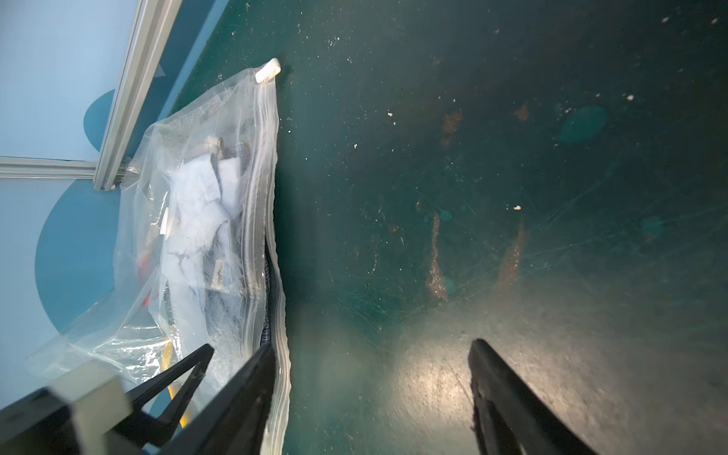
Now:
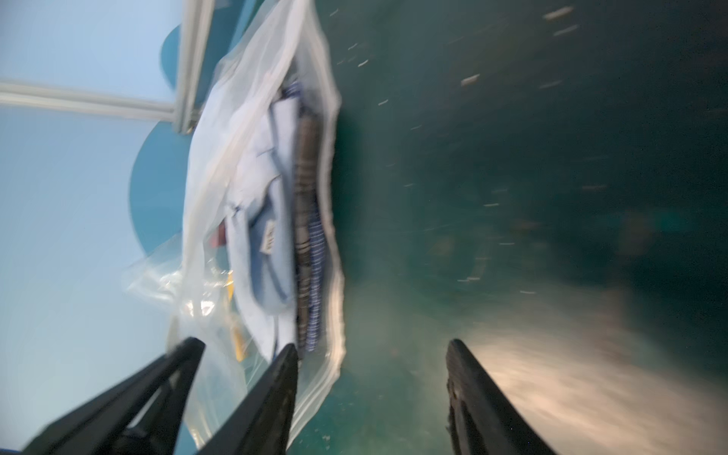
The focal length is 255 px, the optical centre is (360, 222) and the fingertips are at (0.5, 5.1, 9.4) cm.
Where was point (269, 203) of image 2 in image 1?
[218, 244]
